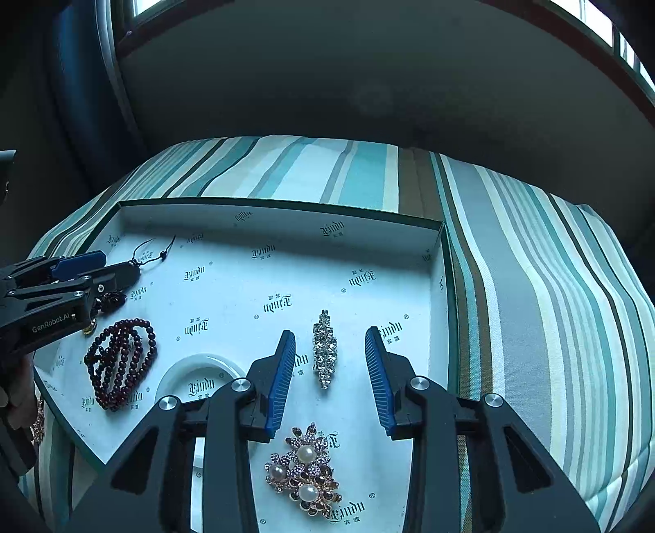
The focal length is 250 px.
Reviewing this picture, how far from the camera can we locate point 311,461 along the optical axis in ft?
0.294

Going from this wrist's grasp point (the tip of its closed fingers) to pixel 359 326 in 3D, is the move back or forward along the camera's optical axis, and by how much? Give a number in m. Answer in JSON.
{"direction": "forward", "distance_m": 0.021}

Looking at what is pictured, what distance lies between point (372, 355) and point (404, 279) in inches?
3.10

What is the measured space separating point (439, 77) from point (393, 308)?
1.722 ft

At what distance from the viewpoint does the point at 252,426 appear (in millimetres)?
60

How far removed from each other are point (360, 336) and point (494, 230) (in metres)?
0.195

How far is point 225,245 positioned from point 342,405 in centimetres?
15.1

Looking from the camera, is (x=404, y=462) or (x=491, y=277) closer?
(x=404, y=462)

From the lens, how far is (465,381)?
0.125 meters

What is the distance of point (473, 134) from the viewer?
448 millimetres

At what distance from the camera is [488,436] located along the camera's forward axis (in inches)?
1.95

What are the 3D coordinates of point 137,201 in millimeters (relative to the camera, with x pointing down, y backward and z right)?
(-77, -197, -202)

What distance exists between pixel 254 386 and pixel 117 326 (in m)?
0.135

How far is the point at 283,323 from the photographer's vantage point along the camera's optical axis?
6.01 inches

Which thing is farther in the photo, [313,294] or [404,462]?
[313,294]

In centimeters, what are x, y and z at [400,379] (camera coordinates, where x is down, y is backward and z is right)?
(3.7, -8.0, 2.5)

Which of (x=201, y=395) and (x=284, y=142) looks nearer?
(x=201, y=395)

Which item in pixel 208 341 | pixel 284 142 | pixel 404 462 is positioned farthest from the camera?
pixel 284 142

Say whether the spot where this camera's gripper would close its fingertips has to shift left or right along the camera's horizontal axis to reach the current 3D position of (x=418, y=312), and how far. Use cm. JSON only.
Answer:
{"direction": "right", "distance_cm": 5.6}

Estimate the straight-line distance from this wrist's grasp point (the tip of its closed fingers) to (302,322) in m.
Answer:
0.031

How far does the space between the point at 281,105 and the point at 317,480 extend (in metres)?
0.666

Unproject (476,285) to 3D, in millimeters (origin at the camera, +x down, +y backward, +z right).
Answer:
(8, -166, 111)

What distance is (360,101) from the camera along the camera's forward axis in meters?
0.464

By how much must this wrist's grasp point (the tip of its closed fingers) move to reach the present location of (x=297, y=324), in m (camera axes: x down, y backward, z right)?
(-0.006, -0.023, -0.022)

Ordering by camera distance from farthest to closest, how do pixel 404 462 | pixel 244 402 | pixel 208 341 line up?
1. pixel 208 341
2. pixel 404 462
3. pixel 244 402

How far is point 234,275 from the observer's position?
0.176m

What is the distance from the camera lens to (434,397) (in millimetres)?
68
